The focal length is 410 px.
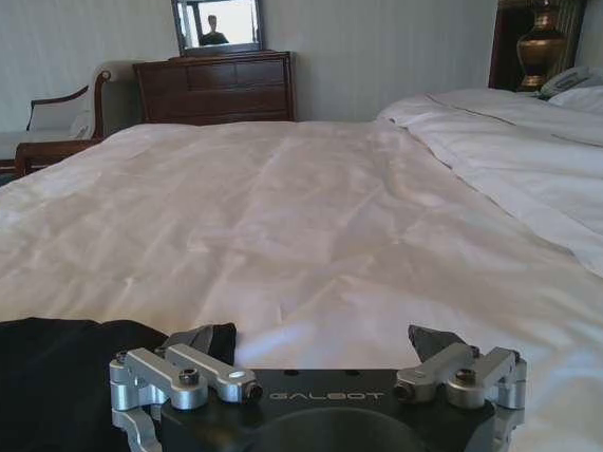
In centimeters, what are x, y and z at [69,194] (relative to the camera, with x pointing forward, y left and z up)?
(83.7, 47.8, 6.4)

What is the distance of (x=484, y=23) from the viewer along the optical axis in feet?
10.596

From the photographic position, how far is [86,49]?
3426 millimetres

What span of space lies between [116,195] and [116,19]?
10.469ft

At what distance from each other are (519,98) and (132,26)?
3189 millimetres

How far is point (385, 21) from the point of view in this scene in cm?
325.5

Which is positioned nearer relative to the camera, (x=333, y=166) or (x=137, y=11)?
(x=333, y=166)

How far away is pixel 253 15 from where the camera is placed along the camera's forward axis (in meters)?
3.233

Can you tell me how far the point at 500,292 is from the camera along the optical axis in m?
0.428

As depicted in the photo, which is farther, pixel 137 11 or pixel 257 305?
pixel 137 11

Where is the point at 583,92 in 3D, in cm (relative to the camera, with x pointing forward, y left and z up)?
(144.6, -96.9, 45.9)

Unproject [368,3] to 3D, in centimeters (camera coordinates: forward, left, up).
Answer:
(321.3, -50.9, 170.4)

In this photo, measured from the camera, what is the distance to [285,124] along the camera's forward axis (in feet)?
5.230

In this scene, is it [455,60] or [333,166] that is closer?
[333,166]

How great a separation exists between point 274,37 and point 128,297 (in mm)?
3261

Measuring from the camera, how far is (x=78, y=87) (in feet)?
11.622

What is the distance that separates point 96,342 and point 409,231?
42.7cm

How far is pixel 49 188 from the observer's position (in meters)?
0.913

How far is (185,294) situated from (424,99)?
1.300 metres

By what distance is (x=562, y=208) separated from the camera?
508mm

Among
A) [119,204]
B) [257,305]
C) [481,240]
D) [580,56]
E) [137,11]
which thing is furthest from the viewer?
[137,11]

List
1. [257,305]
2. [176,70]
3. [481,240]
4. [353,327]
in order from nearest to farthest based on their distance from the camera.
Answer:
[353,327], [257,305], [481,240], [176,70]

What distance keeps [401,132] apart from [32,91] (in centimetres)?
366.0
